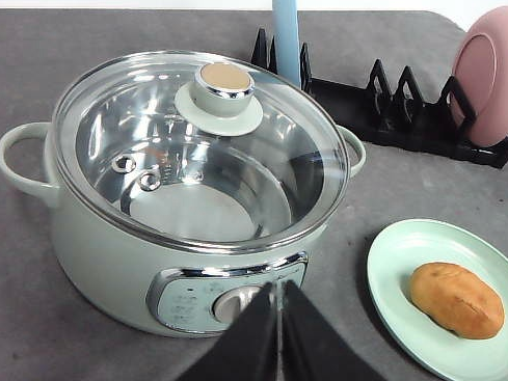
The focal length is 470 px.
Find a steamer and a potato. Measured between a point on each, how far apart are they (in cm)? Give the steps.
Steamer: pixel (190, 202), depth ≈ 49.8 cm
Potato: pixel (456, 298), depth ≈ 46.3 cm
Offset in the image plane ≈ 28.3 cm
Depth offset = 49.8 − 46.3 = 3.5 cm
Straight-line distance = √(offset in the image plane² + depth offset²) = √(28.3² + 3.5²) = 28.5 cm
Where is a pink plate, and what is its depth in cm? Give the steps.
Pixel: (490, 73)
Edges: (493, 9), (493, 144)
Span in pixels = 144 − 9 = 135 px
Actual span ≈ 18.8 cm
Depth = focal length × actual span ÷ span in pixels = 470 × 18.8 ÷ 135 = 65.5 cm
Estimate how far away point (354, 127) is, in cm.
68.5
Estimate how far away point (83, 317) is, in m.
0.40
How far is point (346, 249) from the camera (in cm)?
53.7
